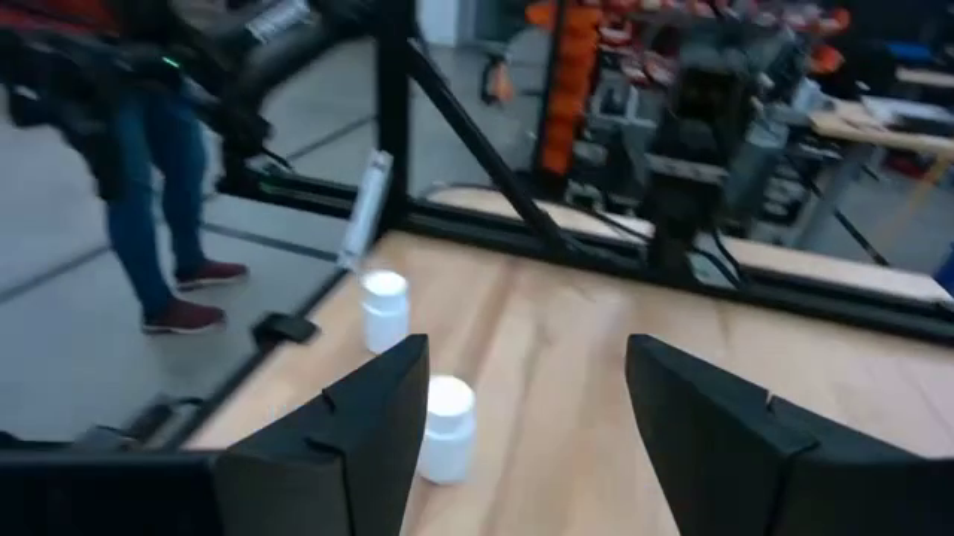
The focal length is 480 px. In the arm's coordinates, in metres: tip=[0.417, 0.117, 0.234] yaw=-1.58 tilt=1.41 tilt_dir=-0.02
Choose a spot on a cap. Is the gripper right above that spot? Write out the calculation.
Cap: at (449, 392)
Going straight down, the gripper lands: below the image
Error right in the image ≈ -0.019 m
Error up in the image ≈ 0.154 m
Image right, in the arm's axes = (cos(yaw), sin(yaw)) = (cos(-1.58), sin(-1.58)) = (-0.009, -1.000)
Image up, in the arm's axes = (-sin(yaw), cos(yaw)) = (1.000, -0.009)
Move = error right × image right + error up × image up = -0.019 × (-0.009, -1.000) + 0.154 × (1.000, -0.009) = (0.154, 0.018) m
Target = tip + move = (0.417, 0.117) + (0.154, 0.018) = (0.571, 0.135) m
Length of the move = √(0.154² + 0.018²) = 0.155 m
Lined up (within 0.02 m)? 0.155 ≥ 0.02, so no
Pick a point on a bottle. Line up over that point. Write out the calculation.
Bottle: at (441, 462)
Going straight down, the gripper lands: below the image
Error right in the image ≈ -0.021 m
Error up in the image ≈ 0.135 m
Image right, in the arm's axes = (cos(yaw), sin(yaw)) = (cos(-1.58), sin(-1.58)) = (-0.009, -1.000)
Image up, in the arm's axes = (-sin(yaw), cos(yaw)) = (1.000, -0.009)
Move = error right × image right + error up × image up = -0.021 × (-0.009, -1.000) + 0.135 × (1.000, -0.009) = (0.135, 0.020) m
Target = tip + move = (0.417, 0.117) + (0.135, 0.020) = (0.552, 0.137) m
Length of the move = √(0.135² + 0.020²) = 0.136 m
Lined up already (within 0.02 m)? 0.136 ≥ 0.02, so no
